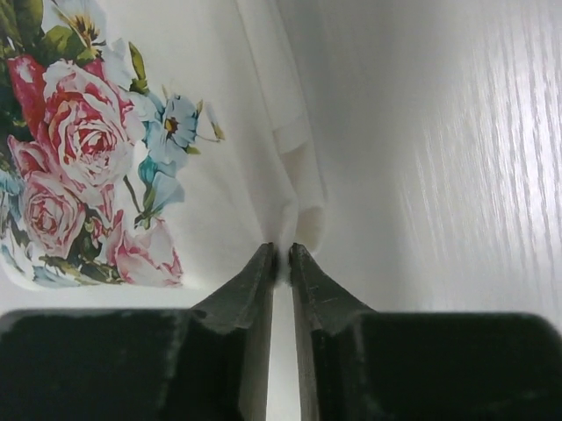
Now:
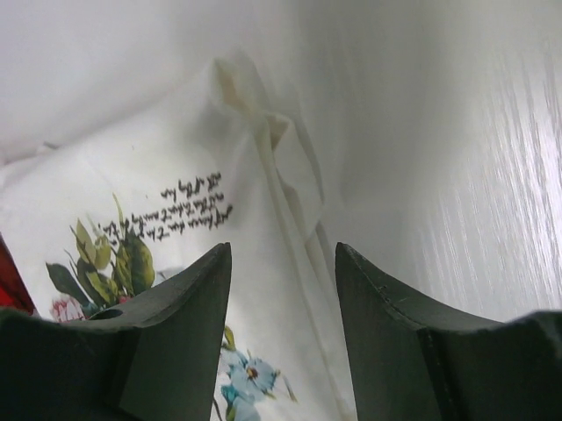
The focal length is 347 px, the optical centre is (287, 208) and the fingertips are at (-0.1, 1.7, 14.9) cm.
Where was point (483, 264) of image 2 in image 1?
out of view
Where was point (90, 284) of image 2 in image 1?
out of view
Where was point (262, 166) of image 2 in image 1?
out of view
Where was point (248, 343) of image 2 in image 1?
[162, 74]
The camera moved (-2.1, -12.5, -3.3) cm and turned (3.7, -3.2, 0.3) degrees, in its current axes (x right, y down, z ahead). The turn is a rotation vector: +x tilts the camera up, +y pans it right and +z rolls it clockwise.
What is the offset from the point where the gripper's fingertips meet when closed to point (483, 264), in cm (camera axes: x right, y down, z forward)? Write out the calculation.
Same point in image 1: out of view, so can't triangulate
Depth ~ 14.8 cm
Right of the camera = (x - centre x) * depth / focal length = (483 - 287) * 14.8 / 347 = 8.4 cm
Down from the camera = (y - centre y) * depth / focal length = (264 - 208) * 14.8 / 347 = 2.4 cm
From the fingertips = (right, down, depth) - fingertips = (8.4, 2.4, 14.8) - (-0.1, 1.7, 14.9) = (8.5, 0.7, -0.1) cm
Would closing now pinch that exact spot? no
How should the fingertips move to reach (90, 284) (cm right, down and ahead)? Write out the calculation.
Same point in image 1: out of view, so can't triangulate
Depth ~ 24.2 cm
Right of the camera ~ -14.1 cm
Down from the camera ~ 5.4 cm
From the fingertips = (right, down, depth) - fingertips = (-14.1, 5.4, 24.2) - (-0.1, 1.7, 14.9) = (-14.0, 3.7, 9.3) cm
Would closing now pinch that exact spot? no
